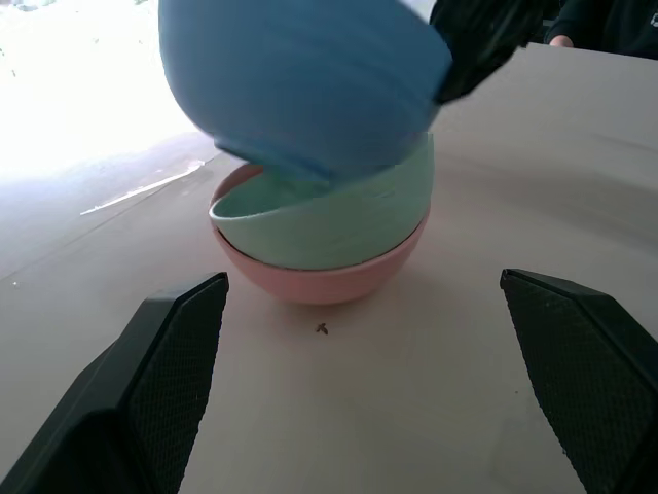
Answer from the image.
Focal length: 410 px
Is the spot at x=593, y=327 or is the pink bowl at pixel x=318, y=275 the farther one from the camera?
the pink bowl at pixel x=318, y=275
Is the spot at x=58, y=231 farther from the camera than the green bowl at pixel x=329, y=211, or is it the other way around?
the spot at x=58, y=231
Estimate depth: the spot at x=610, y=479. Roughly is fine.
6 cm
What's the as-the-crow-flies distance from the green bowl at pixel x=329, y=211 to the pink bowl at pixel x=318, y=275? Roughly is fine.
3 cm
